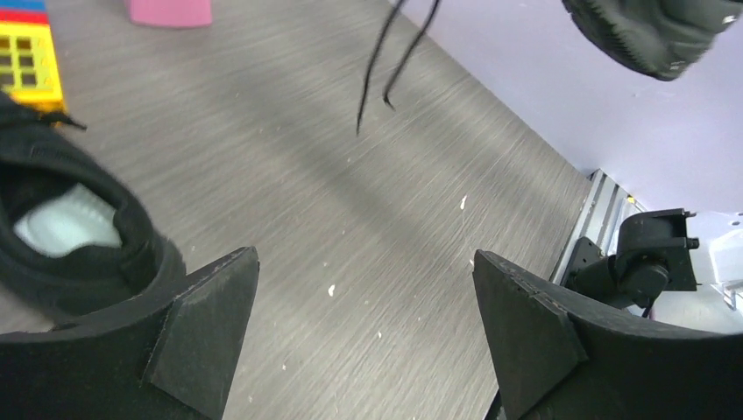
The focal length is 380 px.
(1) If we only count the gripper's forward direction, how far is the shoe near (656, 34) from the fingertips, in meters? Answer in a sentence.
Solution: The approach depth from the fingertips to the shoe near (656, 34) is about 0.117 m.
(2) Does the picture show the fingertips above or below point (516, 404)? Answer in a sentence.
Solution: In the picture, the fingertips are above point (516, 404).
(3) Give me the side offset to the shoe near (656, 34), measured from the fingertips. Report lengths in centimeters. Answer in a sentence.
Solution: Lining my fingers up with the shoe near (656, 34) takes a sideways move of 15.5 cm to the right.
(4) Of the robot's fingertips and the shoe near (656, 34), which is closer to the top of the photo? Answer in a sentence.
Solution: The shoe near (656, 34) is nearer the top of the photo than the robot's fingertips.
